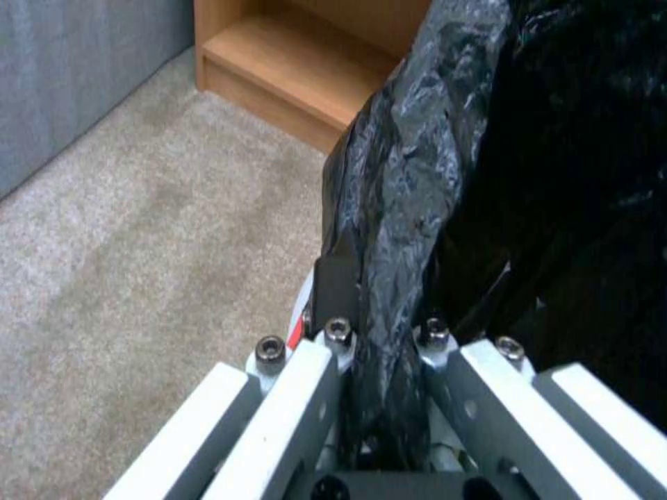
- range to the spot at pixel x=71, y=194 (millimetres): 446
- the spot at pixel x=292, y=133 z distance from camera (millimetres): 626
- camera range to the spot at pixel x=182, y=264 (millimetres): 436
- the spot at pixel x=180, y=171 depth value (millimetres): 517
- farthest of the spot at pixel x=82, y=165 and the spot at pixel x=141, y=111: spot at pixel x=141, y=111
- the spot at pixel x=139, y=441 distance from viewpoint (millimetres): 325
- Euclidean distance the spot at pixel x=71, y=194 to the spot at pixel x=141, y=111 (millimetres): 169
